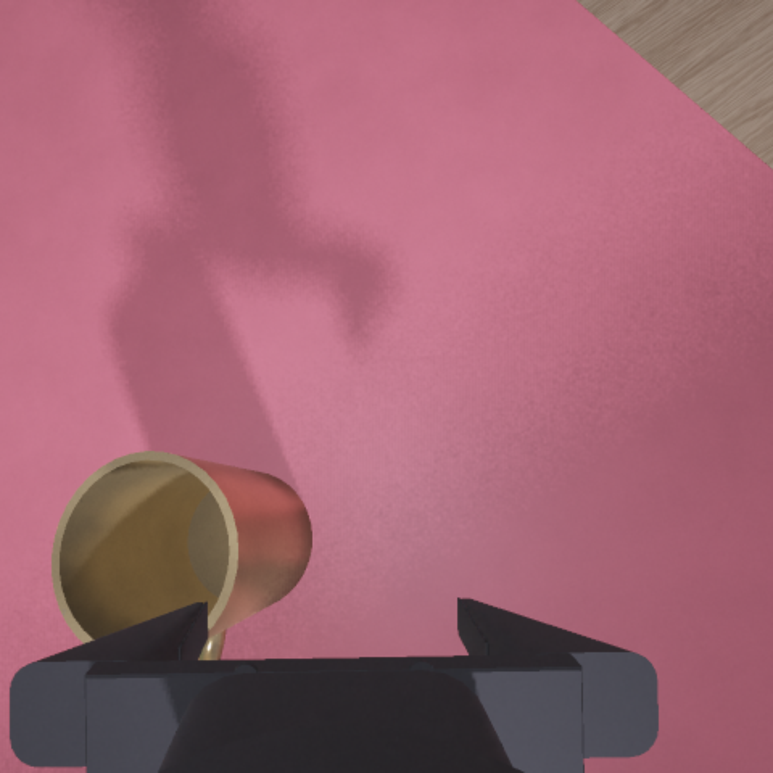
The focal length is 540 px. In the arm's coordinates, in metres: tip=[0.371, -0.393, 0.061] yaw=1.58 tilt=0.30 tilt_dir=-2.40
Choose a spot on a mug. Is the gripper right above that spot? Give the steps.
Mug: at (176, 545)
Spot straight below the gripper: (376, 576)
Offset right in the picture ≈ -0.093 m
Offset up in the picture ≈ 0.015 m
Picture right, in the arm's axes = (cos(yaw), sin(yaw)) = (cos(1.58), sin(1.58)) = (-0.009, 1.000)
Picture up, in the arm's axes = (-sin(yaw), cos(yaw)) = (-1.000, -0.009)
Move = offset right × picture right + offset up × picture up = -0.093 × (-0.009, 1.000) + 0.015 × (-1.000, -0.009) = (-0.014, -0.093) m
Target = tip + move = (0.371, -0.393) + (-0.014, -0.093) = (0.357, -0.486) m
Length of the move = √((-0.014)² + (-0.093)²) = 0.094 m
Lined up (within 0.02 m)? 0.094 ≥ 0.02, so no
